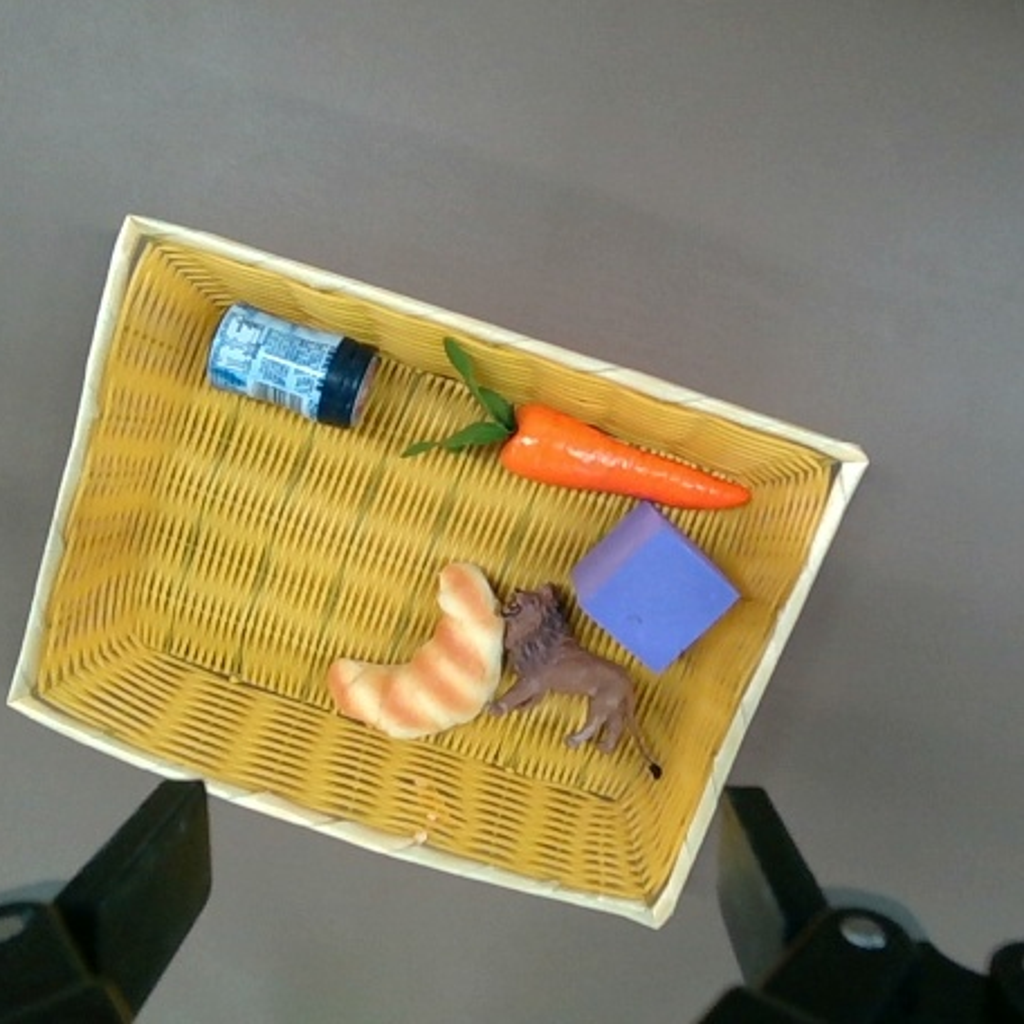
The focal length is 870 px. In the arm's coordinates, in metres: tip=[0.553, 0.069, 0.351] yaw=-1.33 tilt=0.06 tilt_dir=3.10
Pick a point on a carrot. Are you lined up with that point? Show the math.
Carrot: pixel (553, 450)
Going straight down, the gripper lands at: (516, 488)
Error right in the picture ≈ 0.021 m
Error up in the picture ≈ 0.028 m
Picture right, in the arm's axes = (cos(yaw), sin(yaw)) = (cos(-1.33), sin(-1.33)) = (0.238, -0.971)
Picture up, in the arm's axes = (-sin(yaw), cos(yaw)) = (0.971, 0.238)
Move = error right · picture right + error up · picture up = 0.021 · (0.238, -0.971) + 0.028 · (0.971, 0.238) = (0.032, -0.014) m
Goal = tip + move = (0.553, 0.069) + (0.032, -0.014) = (0.585, 0.055) m
Distance to move = √(0.032² + (-0.014)²) = 0.035 m
Lined up (within 0.02 m)? 0.035 ≥ 0.02, so no
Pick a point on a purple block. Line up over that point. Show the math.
Purple block: pixel (647, 584)
Going straight down, the gripper lands at: (516, 488)
Error right in the picture ≈ 0.070 m
Error up in the picture ≈ -0.040 m
Picture right, in the arm's axes = (cos(yaw), sin(yaw)) = (cos(-1.33), sin(-1.33)) = (0.238, -0.971)
Picture up, in the arm's axes = (-sin(yaw), cos(yaw)) = (0.971, 0.238)
Move = error right · picture right + error up · picture up = 0.070 · (0.238, -0.971) + (-0.040) · (0.971, 0.238) = (-0.022, -0.077) m
Goal = tip + move = (0.553, 0.069) + (-0.022, -0.077) = (0.531, -0.008) m
Distance to move = √((-0.022)² + (-0.077)²) = 0.080 m
Already lined up (within 0.02 m)? 0.080 ≥ 0.02, so no
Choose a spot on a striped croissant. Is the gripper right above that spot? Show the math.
Striped croissant: pixel (432, 692)
Going straight down, the gripper lands at: (516, 488)
Error right in the picture ≈ -0.048 m
Error up in the picture ≈ -0.111 m
Picture right, in the arm's axes = (cos(yaw), sin(yaw)) = (cos(-1.33), sin(-1.33)) = (0.238, -0.971)
Picture up, in the arm's axes = (-sin(yaw), cos(yaw)) = (0.971, 0.238)
Move = error right · picture right + error up · picture up = -0.048 · (0.238, -0.971) + (-0.111) · (0.971, 0.238) = (-0.119, 0.020) m
Goal = tip + move = (0.553, 0.069) + (-0.119, 0.020) = (0.434, 0.089) m
Distance to move = √((-0.119)² + 0.020²) = 0.121 m
Lined up (within 0.02 m)? 0.121 ≥ 0.02, so no
